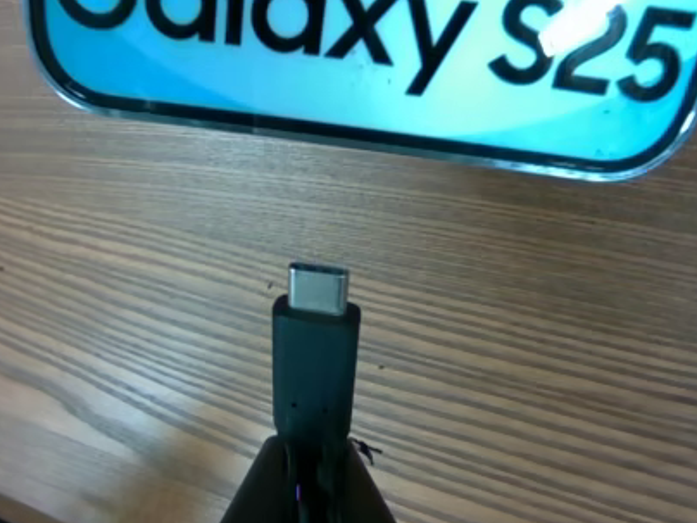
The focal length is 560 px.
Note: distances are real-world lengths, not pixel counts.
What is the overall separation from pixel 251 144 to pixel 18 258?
0.185m

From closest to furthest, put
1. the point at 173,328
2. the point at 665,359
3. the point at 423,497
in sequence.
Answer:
the point at 665,359 < the point at 423,497 < the point at 173,328

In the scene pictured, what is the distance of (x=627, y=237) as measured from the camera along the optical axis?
0.238m

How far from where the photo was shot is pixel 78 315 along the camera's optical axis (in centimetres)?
33.8

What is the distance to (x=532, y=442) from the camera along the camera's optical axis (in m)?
0.260

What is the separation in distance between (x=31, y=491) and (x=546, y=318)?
35.3cm

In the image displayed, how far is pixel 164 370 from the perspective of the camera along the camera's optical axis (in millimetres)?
322

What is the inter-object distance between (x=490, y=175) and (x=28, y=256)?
0.287 meters

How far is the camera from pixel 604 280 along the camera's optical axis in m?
0.243

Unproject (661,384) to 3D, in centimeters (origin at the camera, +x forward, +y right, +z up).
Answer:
(24.1, 12.9, -5.1)

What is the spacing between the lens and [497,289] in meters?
0.257

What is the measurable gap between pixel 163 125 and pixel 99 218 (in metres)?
0.070

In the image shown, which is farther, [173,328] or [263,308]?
[173,328]

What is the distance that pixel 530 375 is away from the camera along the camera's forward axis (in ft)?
0.843

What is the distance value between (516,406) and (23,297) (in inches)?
12.04

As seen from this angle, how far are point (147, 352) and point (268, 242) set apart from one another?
10.6 cm

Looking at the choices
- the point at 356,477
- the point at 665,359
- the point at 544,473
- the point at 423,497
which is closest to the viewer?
the point at 356,477

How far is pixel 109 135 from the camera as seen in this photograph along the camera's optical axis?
0.315m

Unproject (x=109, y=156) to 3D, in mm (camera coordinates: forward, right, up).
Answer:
(317, -140, 61)

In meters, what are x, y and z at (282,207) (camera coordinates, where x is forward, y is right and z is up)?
(0.285, -0.035, 0.027)

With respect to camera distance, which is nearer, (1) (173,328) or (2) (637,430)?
(2) (637,430)

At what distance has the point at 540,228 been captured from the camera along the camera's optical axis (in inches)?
9.77
